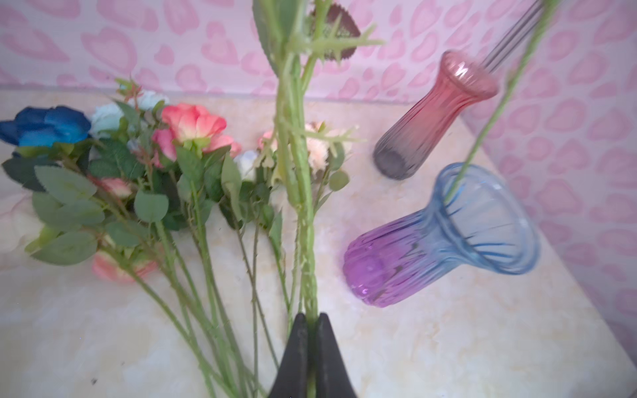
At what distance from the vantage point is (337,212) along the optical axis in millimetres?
419

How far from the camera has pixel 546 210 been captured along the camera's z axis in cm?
58.5

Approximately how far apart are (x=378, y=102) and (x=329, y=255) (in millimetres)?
473

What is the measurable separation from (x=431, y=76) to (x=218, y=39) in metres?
0.568

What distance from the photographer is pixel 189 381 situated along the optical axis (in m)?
0.258

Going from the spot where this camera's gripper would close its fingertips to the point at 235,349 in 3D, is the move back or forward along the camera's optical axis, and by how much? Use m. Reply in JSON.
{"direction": "forward", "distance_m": 0.179}

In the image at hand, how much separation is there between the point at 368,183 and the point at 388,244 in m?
0.221

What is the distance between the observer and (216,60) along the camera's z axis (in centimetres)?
44.7

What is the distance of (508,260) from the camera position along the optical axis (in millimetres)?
188

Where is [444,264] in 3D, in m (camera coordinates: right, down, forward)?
(0.133, 0.062, 0.221)

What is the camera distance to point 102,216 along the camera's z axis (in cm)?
25.0

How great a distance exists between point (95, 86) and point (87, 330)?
1.348 feet

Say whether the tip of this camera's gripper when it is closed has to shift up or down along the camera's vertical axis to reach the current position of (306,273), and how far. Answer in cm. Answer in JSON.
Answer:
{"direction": "up", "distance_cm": 2.3}

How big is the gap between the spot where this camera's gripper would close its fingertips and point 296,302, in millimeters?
250

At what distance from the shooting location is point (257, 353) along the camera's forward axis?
0.285 meters

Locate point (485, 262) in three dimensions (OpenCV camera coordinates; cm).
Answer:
(13.7, 4.6, 17.4)

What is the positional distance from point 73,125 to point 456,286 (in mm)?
610

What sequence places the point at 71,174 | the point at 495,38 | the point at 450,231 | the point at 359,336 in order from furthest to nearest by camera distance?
the point at 495,38 > the point at 359,336 > the point at 71,174 > the point at 450,231

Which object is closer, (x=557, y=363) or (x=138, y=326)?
(x=138, y=326)

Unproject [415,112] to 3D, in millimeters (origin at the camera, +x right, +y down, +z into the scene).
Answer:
(192, -146, 402)

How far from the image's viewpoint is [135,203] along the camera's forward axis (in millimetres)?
274

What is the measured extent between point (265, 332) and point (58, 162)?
1.023 feet

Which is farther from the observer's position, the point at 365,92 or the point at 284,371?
the point at 365,92

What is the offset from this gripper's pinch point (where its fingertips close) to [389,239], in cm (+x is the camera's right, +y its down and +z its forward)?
(9.7, -0.4, 17.5)

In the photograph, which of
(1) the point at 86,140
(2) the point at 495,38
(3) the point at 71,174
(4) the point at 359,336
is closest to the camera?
(3) the point at 71,174

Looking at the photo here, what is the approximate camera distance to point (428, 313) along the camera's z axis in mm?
373

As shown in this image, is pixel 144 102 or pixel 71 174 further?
pixel 144 102
